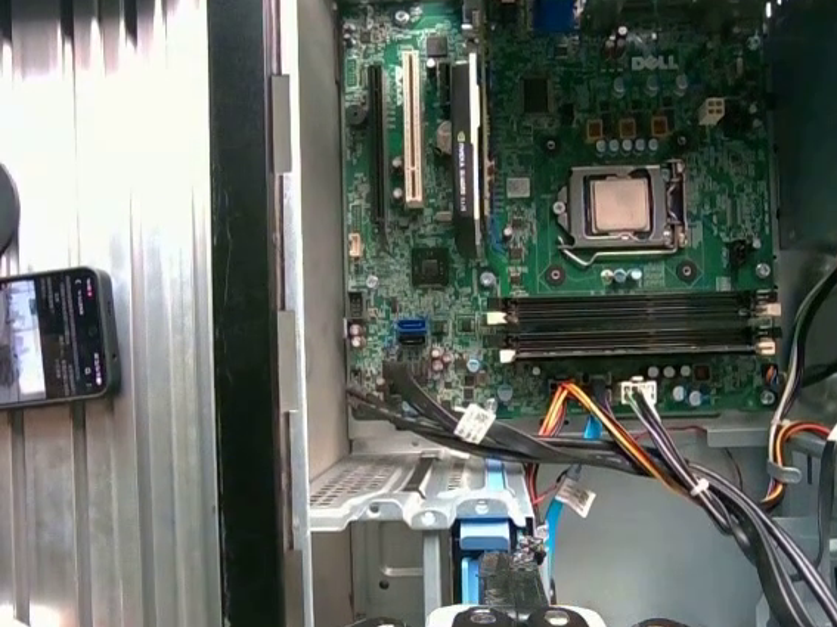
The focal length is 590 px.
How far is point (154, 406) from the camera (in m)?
0.36
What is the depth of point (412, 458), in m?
0.32
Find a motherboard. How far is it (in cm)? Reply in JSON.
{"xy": [558, 167], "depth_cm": 33.6}
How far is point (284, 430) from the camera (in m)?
0.18
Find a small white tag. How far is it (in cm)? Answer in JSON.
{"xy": [474, 425], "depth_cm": 26.5}
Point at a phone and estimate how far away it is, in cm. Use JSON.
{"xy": [56, 332], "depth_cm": 34.6}
